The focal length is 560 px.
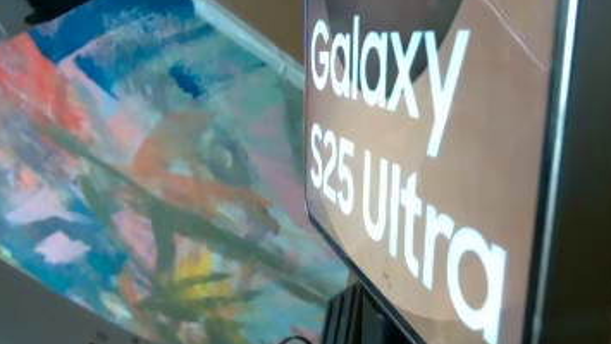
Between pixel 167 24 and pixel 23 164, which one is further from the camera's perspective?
pixel 23 164

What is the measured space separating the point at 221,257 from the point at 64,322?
0.880 meters

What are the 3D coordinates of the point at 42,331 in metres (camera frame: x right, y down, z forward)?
(-0.161, 0.098, 0.359)

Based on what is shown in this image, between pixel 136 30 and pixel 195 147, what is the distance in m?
0.232

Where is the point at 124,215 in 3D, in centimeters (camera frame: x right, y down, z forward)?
(-37.6, 9.3, 122.2)

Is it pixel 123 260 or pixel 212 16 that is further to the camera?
pixel 123 260

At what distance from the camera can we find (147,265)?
133.4 cm

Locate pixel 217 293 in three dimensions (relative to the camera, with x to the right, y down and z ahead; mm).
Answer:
(-203, 288, 1344)

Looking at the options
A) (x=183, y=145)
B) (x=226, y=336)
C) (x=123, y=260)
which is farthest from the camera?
(x=226, y=336)

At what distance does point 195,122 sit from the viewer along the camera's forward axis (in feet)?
3.289

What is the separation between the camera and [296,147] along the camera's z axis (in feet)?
3.226

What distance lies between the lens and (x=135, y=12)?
881mm

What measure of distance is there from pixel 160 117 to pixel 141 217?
0.955 ft

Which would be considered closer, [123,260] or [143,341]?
[143,341]

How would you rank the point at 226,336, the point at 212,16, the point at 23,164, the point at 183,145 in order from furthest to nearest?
the point at 226,336 > the point at 23,164 > the point at 183,145 > the point at 212,16

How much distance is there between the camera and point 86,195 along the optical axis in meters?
1.204

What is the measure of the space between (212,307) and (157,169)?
445mm

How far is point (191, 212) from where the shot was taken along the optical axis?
116.8 cm

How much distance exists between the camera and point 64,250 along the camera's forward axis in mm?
1359

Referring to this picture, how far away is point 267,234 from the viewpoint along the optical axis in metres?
1.159

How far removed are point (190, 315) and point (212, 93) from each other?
0.711 m

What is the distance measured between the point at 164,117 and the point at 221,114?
0.108 metres

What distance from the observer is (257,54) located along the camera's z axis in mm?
878
